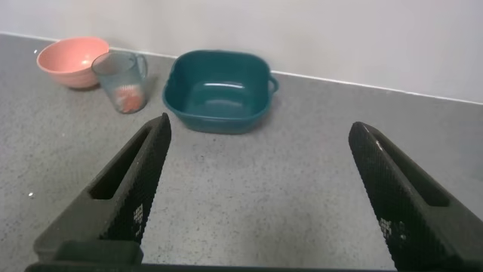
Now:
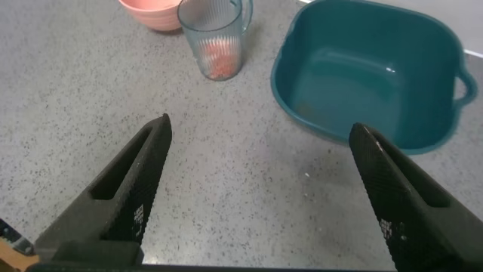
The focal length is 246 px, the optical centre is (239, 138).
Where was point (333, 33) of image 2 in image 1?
[203, 72]
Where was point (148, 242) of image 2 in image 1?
hidden
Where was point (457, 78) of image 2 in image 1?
[269, 81]
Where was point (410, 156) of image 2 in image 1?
[264, 132]
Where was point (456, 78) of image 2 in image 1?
[269, 81]
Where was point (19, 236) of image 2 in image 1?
out of view
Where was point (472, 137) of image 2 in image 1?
[296, 115]
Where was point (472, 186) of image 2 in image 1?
[300, 139]
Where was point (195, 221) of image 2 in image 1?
hidden
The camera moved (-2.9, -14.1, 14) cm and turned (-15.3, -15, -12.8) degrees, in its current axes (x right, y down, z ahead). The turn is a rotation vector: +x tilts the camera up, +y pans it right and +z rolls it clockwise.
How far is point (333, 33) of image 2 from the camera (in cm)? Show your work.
Same point in image 1: (203, 72)
Lens distortion: small
Corrected for the turn = (203, 72) rotated by (15.3, 15, 12.8) degrees = (293, -6)
Parallax in x = 293 - 333 = -40 px
Pixels from centre = 293 - 239 = 54 px
Depth = (focal length * move right - pixels from centre * move ahead) / parallax = (246 * (-2.9) - 54 * 14) / (-40) = (-713.4 - 756) / (-40) = -1469.4 / (-40) = 36.7 cm
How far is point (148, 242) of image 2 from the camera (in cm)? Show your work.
Same point in image 1: hidden, so can't triangulate
Depth by eye ~ 29.9 cm
